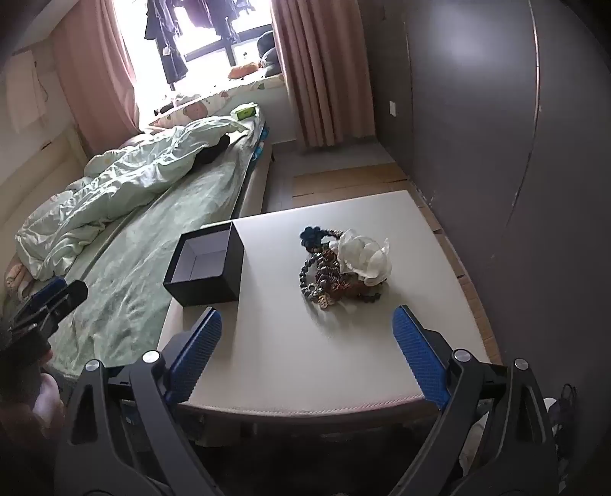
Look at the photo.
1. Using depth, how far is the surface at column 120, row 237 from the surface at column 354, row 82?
That's roughly 64.4 in.
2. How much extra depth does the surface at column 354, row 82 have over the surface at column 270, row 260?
Something like 37.5 in.
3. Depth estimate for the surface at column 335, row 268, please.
It's 12.1 in away.
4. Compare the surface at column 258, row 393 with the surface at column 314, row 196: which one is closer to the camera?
Looks like the surface at column 258, row 393.
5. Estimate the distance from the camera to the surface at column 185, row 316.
Close to 12.7 in.
